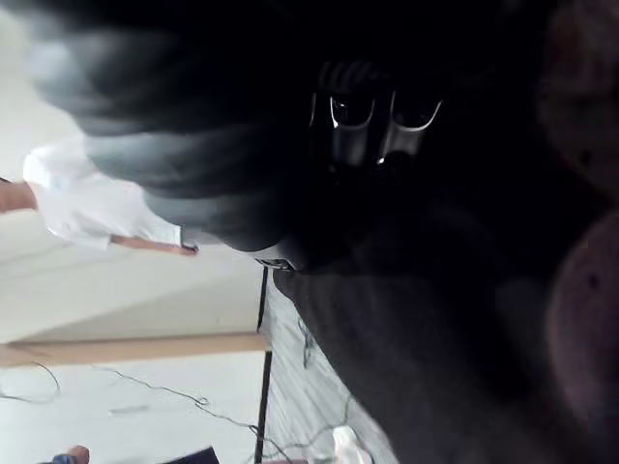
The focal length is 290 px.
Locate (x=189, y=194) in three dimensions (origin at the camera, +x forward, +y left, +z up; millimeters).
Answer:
(105, 40, 17)

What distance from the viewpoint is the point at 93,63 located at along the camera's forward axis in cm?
6.9

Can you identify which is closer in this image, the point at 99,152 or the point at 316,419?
the point at 99,152

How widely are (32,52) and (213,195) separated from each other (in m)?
0.058

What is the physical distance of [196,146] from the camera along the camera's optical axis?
88 mm

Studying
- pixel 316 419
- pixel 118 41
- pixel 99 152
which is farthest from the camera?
pixel 316 419

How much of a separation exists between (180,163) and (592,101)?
15.1cm

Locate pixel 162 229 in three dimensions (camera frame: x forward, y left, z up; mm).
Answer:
(1229, 588, 58)

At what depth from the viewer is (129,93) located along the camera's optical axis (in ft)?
0.242

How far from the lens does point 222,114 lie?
8.5cm

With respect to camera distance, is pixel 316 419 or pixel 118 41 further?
pixel 316 419

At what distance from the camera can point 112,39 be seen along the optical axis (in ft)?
0.212

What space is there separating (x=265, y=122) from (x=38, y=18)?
2.58 inches

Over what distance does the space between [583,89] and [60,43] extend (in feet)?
0.512

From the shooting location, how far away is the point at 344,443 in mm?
1323

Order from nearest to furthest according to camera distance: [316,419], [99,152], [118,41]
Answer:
[118,41], [99,152], [316,419]

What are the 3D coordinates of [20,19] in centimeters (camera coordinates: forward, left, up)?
(8.0, 8.1, 6.4)

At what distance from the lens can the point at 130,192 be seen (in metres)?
1.153

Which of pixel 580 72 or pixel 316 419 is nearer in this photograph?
pixel 580 72

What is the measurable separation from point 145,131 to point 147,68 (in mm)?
20

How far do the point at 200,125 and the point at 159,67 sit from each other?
1.7 centimetres

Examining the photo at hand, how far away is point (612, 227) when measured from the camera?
129 millimetres

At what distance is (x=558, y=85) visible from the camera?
4.30 inches
